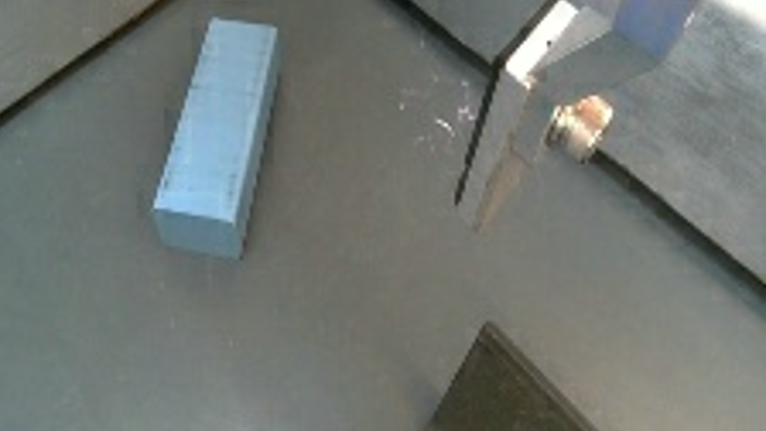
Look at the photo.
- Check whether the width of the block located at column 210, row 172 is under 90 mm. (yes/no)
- Yes.
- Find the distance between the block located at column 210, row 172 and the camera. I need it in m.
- About 0.256 m.
